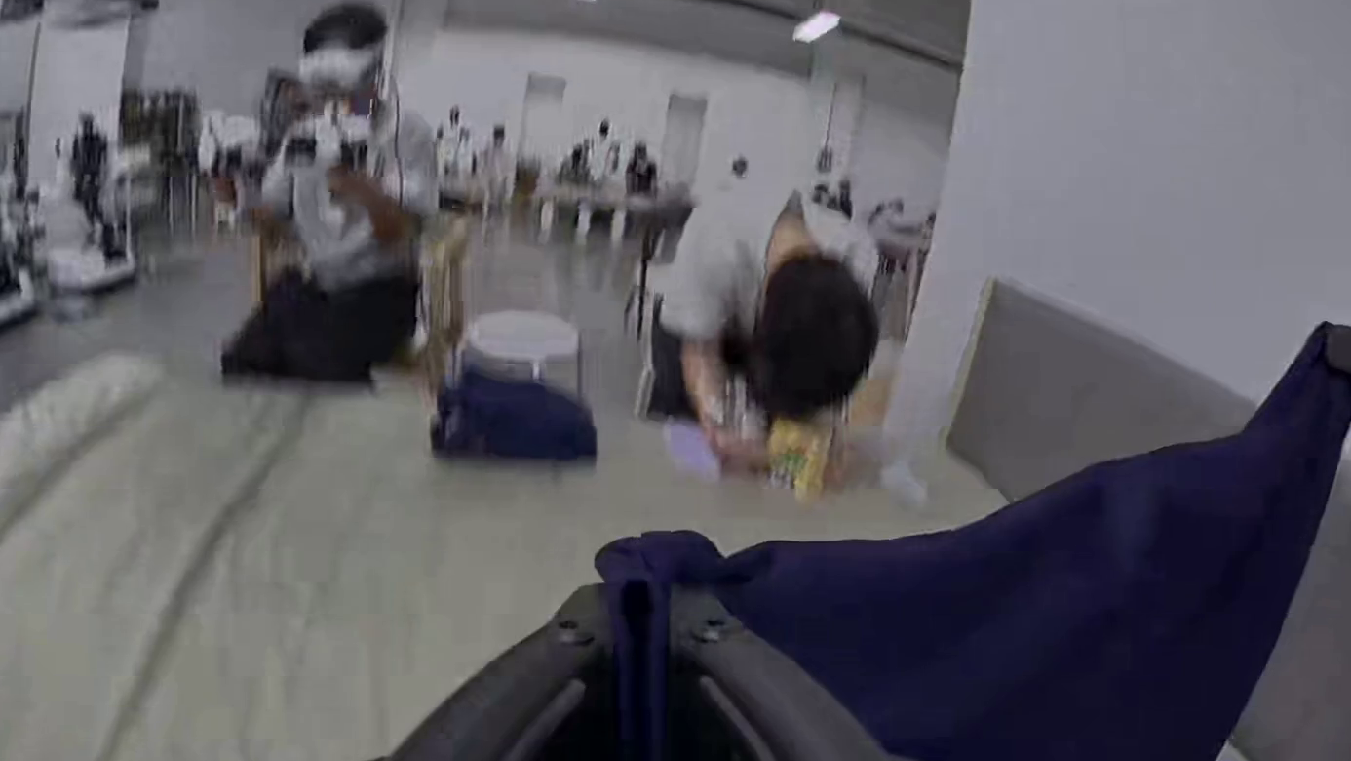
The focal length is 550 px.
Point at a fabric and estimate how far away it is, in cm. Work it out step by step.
Position in the image: (486, 419)
Edge pixels: (438, 411), (592, 418)
Size in the image = sqrt((592 - 438)^2 + (418 - 411)^2) = 154 px
True size ≈ 24.4 cm
Depth = focal length * true size / size in the image = 550 * 24.4 / 154 = 87.1 cm
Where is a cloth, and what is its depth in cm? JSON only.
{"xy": [304, 330], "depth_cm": 103.8}
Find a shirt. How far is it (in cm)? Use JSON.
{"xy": [714, 283], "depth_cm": 101.8}
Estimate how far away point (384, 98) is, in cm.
117.9
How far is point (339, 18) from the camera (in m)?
1.03
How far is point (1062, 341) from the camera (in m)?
0.80
